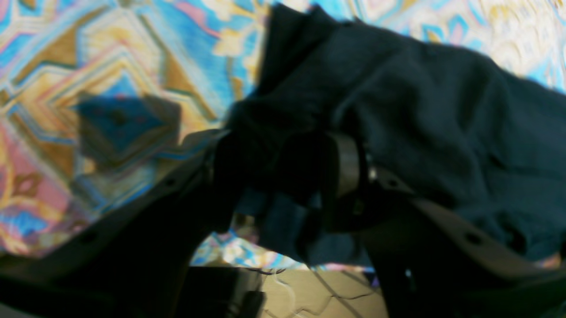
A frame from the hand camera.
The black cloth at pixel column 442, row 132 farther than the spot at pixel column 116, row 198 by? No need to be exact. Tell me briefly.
Depth difference is 2cm.
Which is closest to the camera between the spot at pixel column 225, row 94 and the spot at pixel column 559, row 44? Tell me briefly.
The spot at pixel column 225, row 94, I think.
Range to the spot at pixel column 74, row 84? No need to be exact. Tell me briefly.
Roughly 11cm from the viewpoint.
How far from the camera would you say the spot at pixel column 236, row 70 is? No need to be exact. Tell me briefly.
Looks like 13cm.
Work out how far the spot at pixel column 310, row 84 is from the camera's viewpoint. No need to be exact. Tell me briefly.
Maybe 13cm.
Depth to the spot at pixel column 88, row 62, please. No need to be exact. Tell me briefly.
Its depth is about 11cm.
